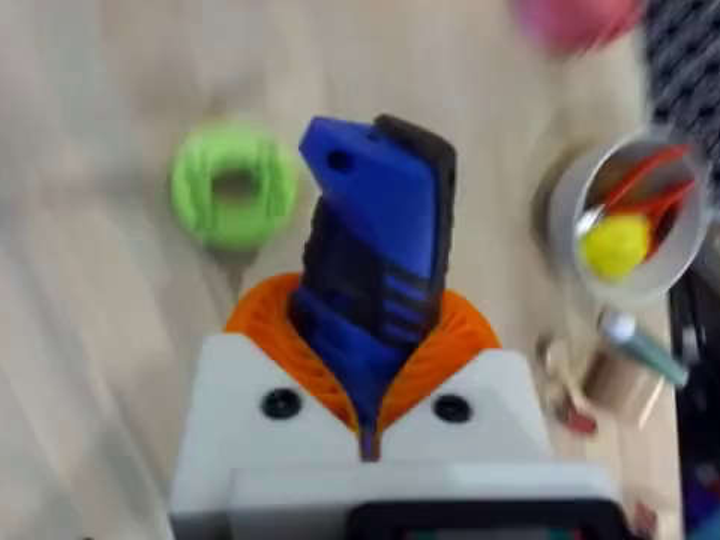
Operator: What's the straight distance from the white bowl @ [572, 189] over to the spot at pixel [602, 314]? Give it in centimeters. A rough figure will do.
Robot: 18
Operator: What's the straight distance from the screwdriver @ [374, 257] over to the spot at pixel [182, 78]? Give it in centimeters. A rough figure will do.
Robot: 28
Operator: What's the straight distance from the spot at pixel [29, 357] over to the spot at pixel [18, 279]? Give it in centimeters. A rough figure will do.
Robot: 6
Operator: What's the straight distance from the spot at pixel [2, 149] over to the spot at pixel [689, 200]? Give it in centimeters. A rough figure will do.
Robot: 55
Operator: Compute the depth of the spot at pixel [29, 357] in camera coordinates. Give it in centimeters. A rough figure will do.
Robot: 38
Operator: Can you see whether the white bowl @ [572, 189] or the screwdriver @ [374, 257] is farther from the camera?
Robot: white bowl
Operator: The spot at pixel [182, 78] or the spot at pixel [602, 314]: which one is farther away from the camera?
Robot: spot at pixel [602, 314]
